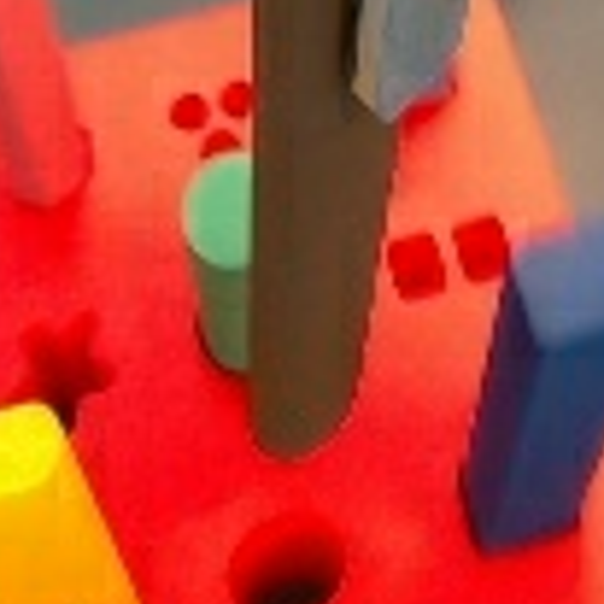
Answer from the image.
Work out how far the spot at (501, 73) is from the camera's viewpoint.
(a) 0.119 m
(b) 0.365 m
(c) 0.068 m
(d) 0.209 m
(b) 0.365 m
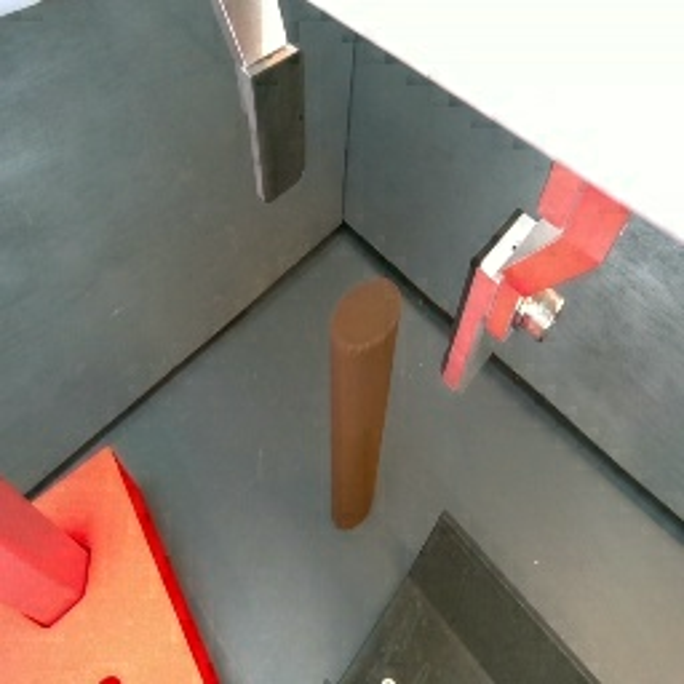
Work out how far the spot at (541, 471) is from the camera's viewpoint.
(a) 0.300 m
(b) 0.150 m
(a) 0.300 m
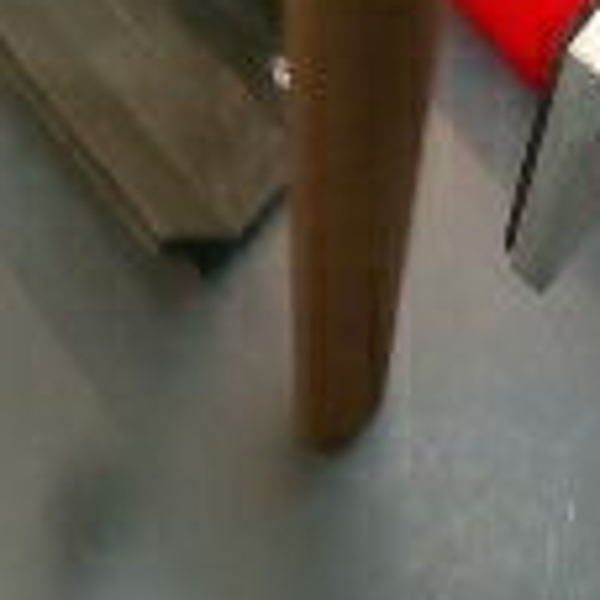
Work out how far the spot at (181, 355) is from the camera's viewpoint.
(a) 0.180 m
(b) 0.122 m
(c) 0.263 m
(c) 0.263 m
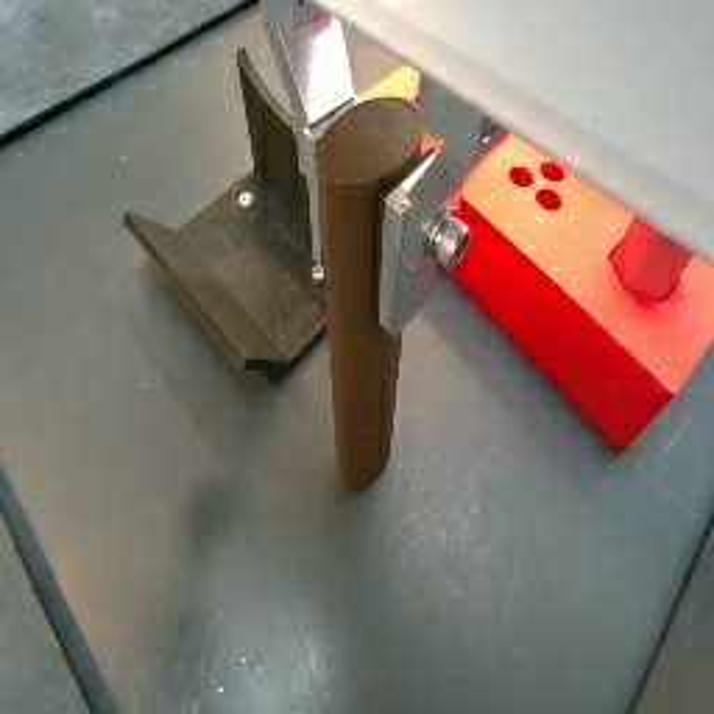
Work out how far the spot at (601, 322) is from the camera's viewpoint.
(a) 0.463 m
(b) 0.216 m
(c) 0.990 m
(b) 0.216 m
